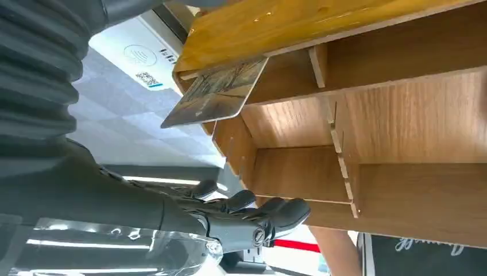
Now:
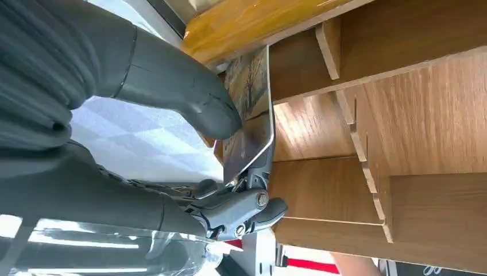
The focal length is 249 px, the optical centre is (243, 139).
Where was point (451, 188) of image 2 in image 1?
[407, 175]
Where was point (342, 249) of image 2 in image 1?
[319, 223]
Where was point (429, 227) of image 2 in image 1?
[387, 206]
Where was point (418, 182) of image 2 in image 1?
[382, 170]
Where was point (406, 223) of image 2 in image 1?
[370, 203]
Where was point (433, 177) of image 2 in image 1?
[395, 166]
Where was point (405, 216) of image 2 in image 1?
[370, 197]
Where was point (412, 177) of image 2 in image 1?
[378, 166]
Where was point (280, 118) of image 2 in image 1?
[271, 112]
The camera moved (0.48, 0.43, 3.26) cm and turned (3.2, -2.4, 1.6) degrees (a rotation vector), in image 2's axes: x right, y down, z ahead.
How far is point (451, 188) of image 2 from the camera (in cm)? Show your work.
In image 1: (407, 175)
Lens distortion: small
With the camera's turn undone = (407, 175) rotated by (-3.2, 2.4, -1.6) degrees = (425, 186)
Parallax in x = 425 - 451 = -26 px
Pixels from centre = 425 - 243 = 182 px
Depth = (focal length * move right - pixels from centre * move ahead) / parallax = (249 * 0.48 - 182 * 3.26) / (-26) = (119.52 - 593.32) / (-26) = -473.8 / (-26) = 18.2 cm
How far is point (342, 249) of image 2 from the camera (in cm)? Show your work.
In image 1: (319, 223)
Lens distortion: small
With the camera's turn undone = (319, 223) rotated by (-3.2, 2.4, -1.6) degrees = (335, 238)
Parallax in y = 238 - 249 = -11 px
Pixels from centre = 238 - 139 = 99 px
Depth = (focal length * move down - pixels from centre * move ahead) / parallax = (249 * 0.43 - 99 * 3.26) / (-11) = (107.07 - 322.74) / (-11) = -215.67 / (-11) = 19.6 cm
